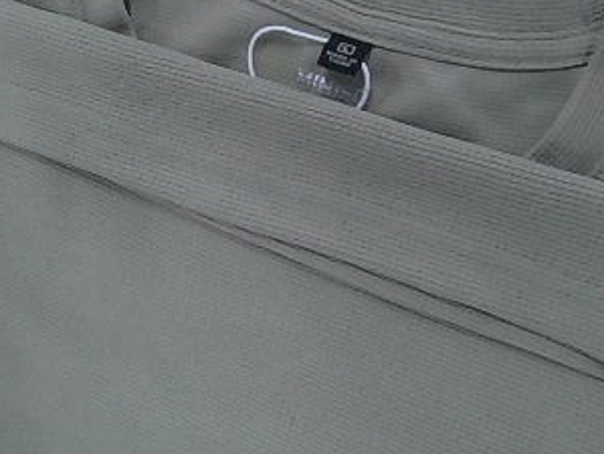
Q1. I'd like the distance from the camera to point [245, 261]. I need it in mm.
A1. About 332 millimetres

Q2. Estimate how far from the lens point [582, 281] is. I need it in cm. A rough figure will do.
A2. About 29 centimetres

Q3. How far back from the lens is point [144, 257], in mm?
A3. About 339 millimetres

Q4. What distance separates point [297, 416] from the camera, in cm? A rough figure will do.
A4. About 33 centimetres

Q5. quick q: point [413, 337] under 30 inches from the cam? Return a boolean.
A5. True

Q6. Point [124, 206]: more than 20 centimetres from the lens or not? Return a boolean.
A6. True

